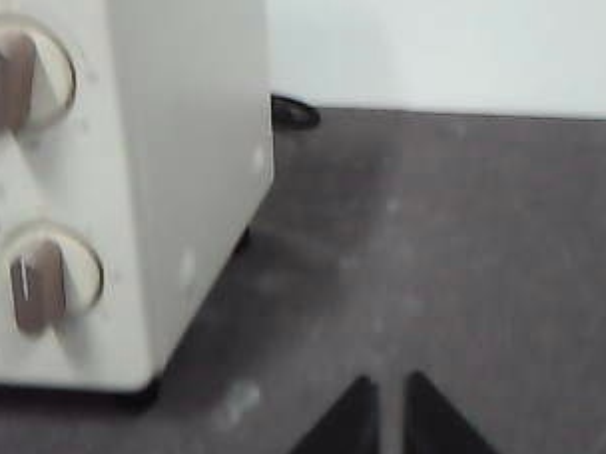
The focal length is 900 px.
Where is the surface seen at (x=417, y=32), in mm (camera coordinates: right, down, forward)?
(90, -153, 694)

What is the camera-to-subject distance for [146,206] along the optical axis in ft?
1.07

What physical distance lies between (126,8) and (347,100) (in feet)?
1.46

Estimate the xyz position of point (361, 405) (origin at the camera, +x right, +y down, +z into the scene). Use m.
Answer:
(0.007, 0.022, 0.112)

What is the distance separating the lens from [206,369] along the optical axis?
0.41m

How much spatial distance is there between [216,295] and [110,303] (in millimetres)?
135

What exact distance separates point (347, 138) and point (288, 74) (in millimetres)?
96

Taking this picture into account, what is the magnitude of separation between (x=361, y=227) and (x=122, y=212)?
238 millimetres

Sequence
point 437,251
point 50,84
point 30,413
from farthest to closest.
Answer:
1. point 437,251
2. point 30,413
3. point 50,84

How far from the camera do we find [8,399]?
394 mm

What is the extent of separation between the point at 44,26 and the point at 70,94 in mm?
23

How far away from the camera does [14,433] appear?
375 mm

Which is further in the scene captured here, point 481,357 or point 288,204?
point 288,204

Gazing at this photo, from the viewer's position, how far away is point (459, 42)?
0.69m

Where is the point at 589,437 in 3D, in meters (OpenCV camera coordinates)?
(0.115, 0.085, 0.357)

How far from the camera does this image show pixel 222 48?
404 millimetres

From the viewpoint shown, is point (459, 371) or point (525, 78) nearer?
point (459, 371)

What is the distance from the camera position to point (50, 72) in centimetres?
29.5

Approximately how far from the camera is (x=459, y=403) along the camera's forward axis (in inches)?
14.95

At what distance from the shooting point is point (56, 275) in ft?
1.07

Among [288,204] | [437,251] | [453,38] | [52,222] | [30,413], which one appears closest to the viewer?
[52,222]

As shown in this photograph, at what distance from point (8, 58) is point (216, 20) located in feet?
0.41

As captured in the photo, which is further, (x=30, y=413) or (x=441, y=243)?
(x=441, y=243)
